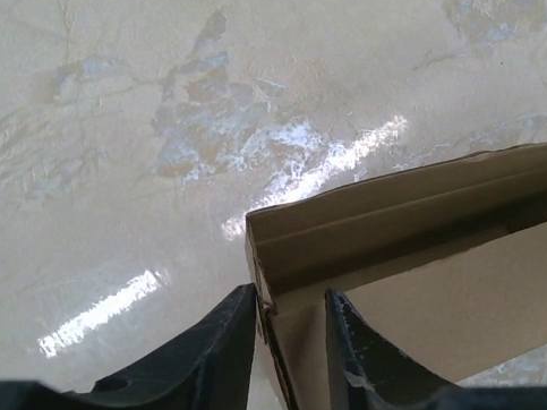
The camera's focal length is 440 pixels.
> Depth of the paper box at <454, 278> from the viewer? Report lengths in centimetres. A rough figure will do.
Roughly 18 centimetres.
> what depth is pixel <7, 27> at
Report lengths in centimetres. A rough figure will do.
30 centimetres.
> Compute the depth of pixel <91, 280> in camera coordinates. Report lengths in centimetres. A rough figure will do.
About 27 centimetres from the camera.
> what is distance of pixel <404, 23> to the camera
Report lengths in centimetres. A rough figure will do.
Pixel <404, 23> sits about 30 centimetres away.
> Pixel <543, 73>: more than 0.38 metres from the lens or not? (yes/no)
No.
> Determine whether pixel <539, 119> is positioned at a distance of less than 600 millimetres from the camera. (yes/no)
Yes.
